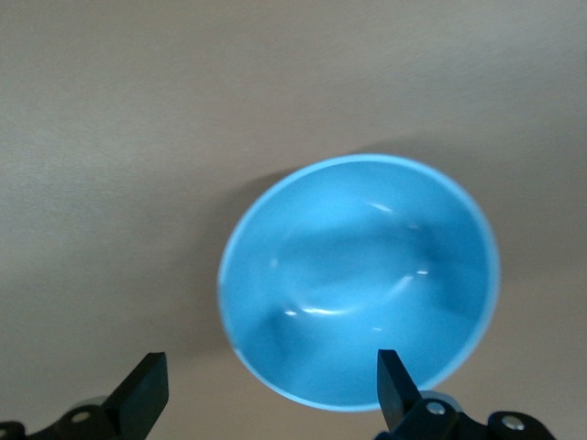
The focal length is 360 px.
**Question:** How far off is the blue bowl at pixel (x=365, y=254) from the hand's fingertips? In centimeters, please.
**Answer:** Distance is 8.3 centimetres.

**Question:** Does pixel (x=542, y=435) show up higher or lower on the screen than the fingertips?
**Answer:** Pixel (x=542, y=435) is lower in the shot.

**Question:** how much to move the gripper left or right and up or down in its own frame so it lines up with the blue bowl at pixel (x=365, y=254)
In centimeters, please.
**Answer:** It's 5.1 centimetres right and 4.0 centimetres up in the gripper's frame.

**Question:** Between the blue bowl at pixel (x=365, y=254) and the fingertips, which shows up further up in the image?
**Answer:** The blue bowl at pixel (x=365, y=254) is further up in the image.

